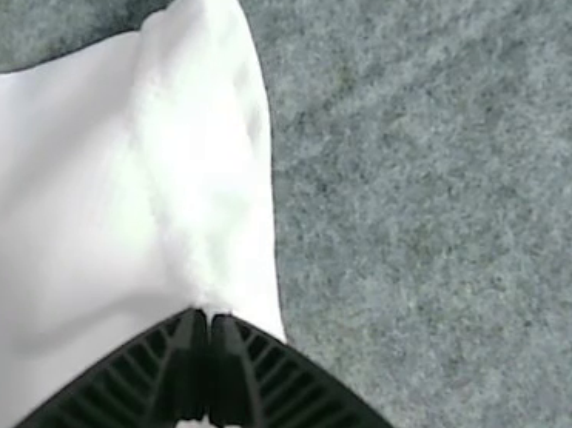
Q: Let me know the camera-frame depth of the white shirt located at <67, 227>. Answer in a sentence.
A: The estimated depth of the white shirt located at <67, 227> from the camera is 14.2 centimeters.
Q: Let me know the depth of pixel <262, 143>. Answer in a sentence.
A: The estimated depth of pixel <262, 143> from the camera is 14.4 centimeters.
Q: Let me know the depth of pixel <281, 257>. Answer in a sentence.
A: The estimated depth of pixel <281, 257> from the camera is 15.7 centimeters.
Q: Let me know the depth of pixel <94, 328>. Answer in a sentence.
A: The estimated depth of pixel <94, 328> from the camera is 14.3 centimeters.
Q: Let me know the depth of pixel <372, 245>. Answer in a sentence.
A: The estimated depth of pixel <372, 245> from the camera is 15.5 centimeters.
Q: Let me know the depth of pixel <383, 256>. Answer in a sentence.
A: The estimated depth of pixel <383, 256> from the camera is 15.5 centimeters.
